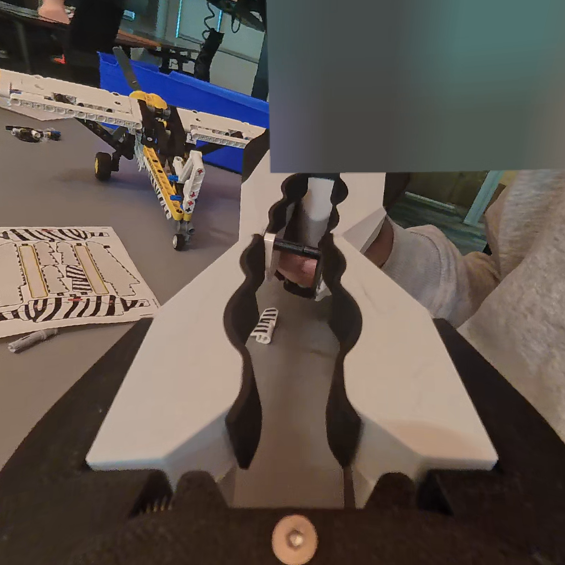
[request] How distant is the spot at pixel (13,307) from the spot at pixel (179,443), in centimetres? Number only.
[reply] 22.2
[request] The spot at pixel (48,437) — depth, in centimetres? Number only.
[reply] 6.9
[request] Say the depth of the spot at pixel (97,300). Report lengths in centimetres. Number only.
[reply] 26.3
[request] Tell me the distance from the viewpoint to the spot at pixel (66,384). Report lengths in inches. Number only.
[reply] 8.1
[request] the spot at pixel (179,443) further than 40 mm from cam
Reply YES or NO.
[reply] YES
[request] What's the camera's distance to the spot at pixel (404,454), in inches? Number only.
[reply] 2.5
